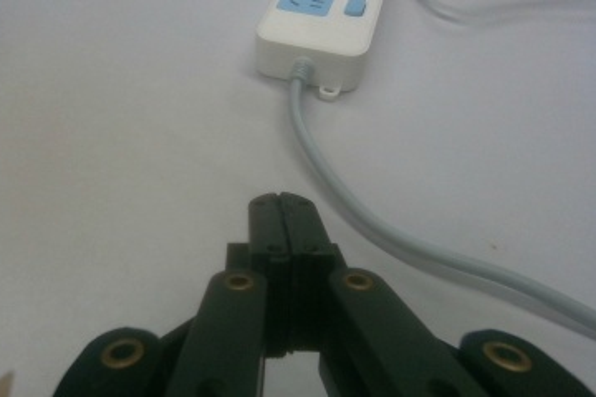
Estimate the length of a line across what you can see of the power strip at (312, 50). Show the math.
True size: about 6.6 cm
Opposite edges: (257, 50), (366, 50)
Size in the image = 366 - 257 = 109 px
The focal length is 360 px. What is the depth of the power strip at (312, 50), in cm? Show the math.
Depth = focal length * true size / size in the image = 360 * 6.6 / 109 = 21.8 cm
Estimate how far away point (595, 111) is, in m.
0.220
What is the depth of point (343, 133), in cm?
21.4
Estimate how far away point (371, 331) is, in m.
0.059
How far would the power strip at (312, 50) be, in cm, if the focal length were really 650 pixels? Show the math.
Depth = focal length * true size / size in the image = 650 * 6.6 / 109 = 39.4 cm
